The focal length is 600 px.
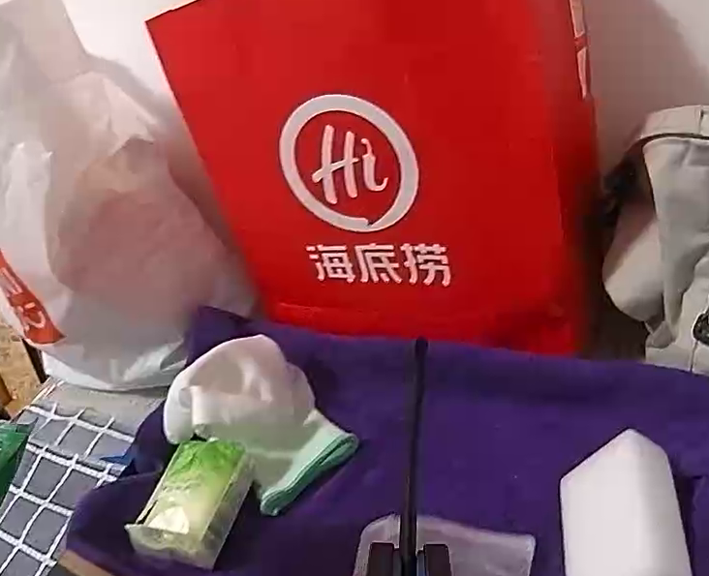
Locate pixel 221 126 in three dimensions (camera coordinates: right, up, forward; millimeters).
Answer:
(-82, 102, 355)

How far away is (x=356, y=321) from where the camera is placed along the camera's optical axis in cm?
39.6

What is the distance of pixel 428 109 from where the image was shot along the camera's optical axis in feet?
0.946

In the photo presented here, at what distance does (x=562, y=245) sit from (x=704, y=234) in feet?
0.251

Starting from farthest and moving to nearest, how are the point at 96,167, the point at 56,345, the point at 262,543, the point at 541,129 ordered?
the point at 56,345 > the point at 96,167 > the point at 262,543 > the point at 541,129

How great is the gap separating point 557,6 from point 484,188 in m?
0.106

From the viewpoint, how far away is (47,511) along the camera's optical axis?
38.3 cm

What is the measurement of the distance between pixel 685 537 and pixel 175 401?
0.960 ft

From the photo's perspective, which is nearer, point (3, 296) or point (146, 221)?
point (146, 221)

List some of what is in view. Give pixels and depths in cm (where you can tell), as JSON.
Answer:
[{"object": "clear pouch", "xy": [483, 555]}, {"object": "white sponge", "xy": [629, 530], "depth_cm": 20.8}, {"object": "towel", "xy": [493, 409], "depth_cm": 34.5}, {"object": "red paper bag", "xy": [396, 138], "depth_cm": 30.5}, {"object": "thin black watch strap", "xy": [418, 437]}, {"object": "green tissue pack", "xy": [193, 501], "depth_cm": 31.0}]

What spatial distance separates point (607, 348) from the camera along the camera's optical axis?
0.360m

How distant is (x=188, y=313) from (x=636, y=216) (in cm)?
31.4

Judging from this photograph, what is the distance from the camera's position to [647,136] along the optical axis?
27.5cm

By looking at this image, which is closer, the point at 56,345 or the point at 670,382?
the point at 670,382

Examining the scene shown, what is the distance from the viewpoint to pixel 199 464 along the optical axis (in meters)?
0.330

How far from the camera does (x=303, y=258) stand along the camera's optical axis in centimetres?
38.7

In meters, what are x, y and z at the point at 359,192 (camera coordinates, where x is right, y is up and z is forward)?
(0.002, 0.055, 0.336)

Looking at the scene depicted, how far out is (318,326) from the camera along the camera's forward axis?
420 mm
